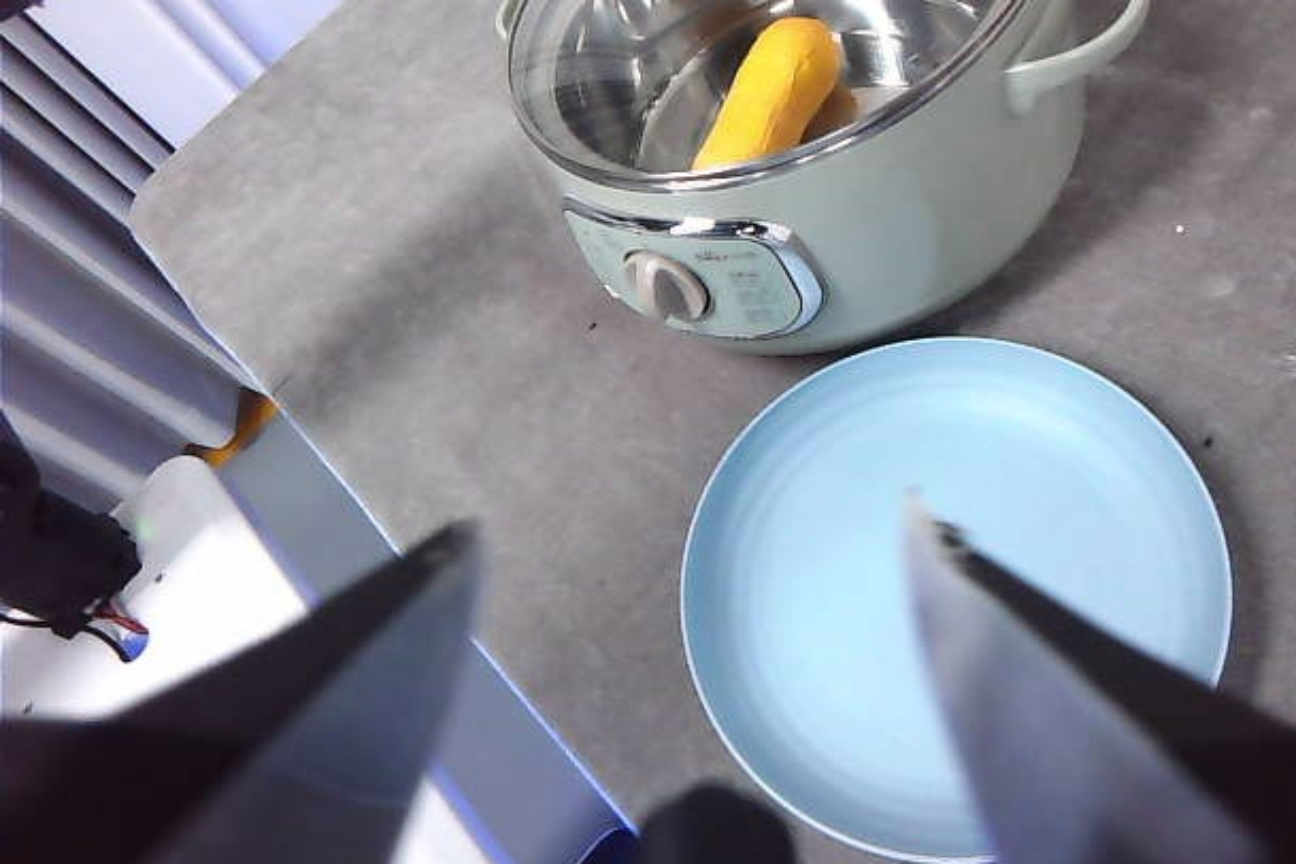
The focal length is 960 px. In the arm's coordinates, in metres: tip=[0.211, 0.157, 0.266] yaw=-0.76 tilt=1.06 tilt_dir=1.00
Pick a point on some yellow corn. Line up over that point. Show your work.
Yellow corn: at (771, 90)
Spot straight below the gripper: below the image
Offset right in the image ≈ -0.015 m
Offset up in the image ≈ 0.309 m
Image right, in the arm's axes = (cos(yaw), sin(yaw)) = (cos(-0.76), sin(-0.76)) = (0.725, -0.689)
Image up, in the arm's axes = (-sin(yaw), cos(yaw)) = (0.689, 0.725)
Move = offset right × image right + offset up × image up = -0.015 × (0.725, -0.689) + 0.309 × (0.689, 0.725) = (0.202, 0.234) m
New position = tip + move = (0.211, 0.157) + (0.202, 0.234) = (0.413, 0.391) m
Distance to move = √(0.202² + 0.234²) = 0.309 m
Lined up before the move (within 0.02 m)? 0.309 ≥ 0.02, so no
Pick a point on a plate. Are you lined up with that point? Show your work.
Plate: at (831, 571)
Spot straight below the gripper: below the image
Offset right in the image ≈ -0.022 m
Offset up in the image ≈ 0.110 m
Image right, in the arm's axes = (cos(yaw), sin(yaw)) = (cos(-0.76), sin(-0.76)) = (0.725, -0.689)
Image up, in the arm's axes = (-sin(yaw), cos(yaw)) = (0.689, 0.725)
Move = offset right × image right + offset up × image up = -0.022 × (0.725, -0.689) + 0.110 × (0.689, 0.725) = (0.060, 0.095) m
New position = tip + move = (0.211, 0.157) + (0.060, 0.095) = (0.271, 0.252) m
Distance to move = √(0.060² + 0.095²) = 0.112 m
Lined up (within 0.02 m)? 0.112 ≥ 0.02, so no
